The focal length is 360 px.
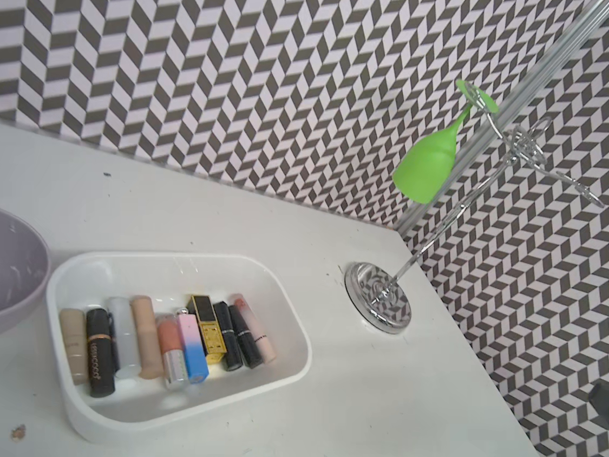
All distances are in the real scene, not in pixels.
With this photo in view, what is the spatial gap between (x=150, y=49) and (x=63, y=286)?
0.33 m

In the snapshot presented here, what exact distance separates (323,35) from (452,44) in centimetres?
26.3

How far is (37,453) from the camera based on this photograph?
26.1 centimetres

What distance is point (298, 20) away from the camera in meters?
0.57

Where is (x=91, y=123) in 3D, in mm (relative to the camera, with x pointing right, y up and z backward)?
(-314, 141, -542)

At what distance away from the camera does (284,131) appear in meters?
0.69

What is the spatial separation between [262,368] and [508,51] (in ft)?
2.44

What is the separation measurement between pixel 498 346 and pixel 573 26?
2.064 ft

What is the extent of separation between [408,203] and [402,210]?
22mm

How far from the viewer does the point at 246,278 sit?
476 millimetres

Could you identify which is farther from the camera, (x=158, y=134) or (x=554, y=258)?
(x=554, y=258)

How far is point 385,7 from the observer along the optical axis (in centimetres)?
61.5

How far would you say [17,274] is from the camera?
1.095ft

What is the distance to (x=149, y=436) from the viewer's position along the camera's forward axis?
0.31m

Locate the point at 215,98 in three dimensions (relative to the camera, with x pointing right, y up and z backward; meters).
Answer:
(-0.141, 0.189, -0.597)

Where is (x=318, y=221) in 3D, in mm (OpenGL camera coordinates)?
(30, 7, -775)

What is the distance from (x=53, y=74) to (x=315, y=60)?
0.38 metres

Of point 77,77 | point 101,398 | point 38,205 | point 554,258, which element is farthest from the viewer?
point 554,258

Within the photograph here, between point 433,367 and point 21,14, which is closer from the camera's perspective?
point 21,14

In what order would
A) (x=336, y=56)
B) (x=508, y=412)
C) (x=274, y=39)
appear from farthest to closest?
1. (x=508, y=412)
2. (x=336, y=56)
3. (x=274, y=39)

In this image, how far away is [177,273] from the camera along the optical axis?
1.353 feet

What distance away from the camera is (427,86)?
0.75 metres
